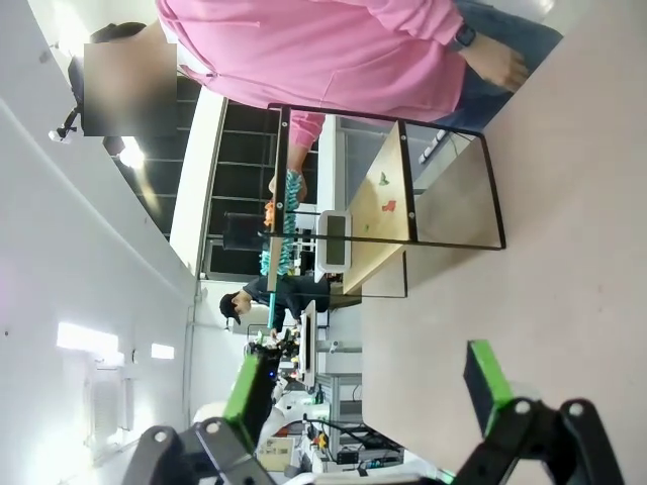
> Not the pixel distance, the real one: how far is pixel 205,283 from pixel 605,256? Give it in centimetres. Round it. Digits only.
540
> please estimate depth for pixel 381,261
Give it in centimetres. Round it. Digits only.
59
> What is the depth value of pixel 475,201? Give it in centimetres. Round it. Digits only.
61
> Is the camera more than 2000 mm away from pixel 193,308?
yes
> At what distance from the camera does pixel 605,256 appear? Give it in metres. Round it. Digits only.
0.31
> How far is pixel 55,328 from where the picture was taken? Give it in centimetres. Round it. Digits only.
220
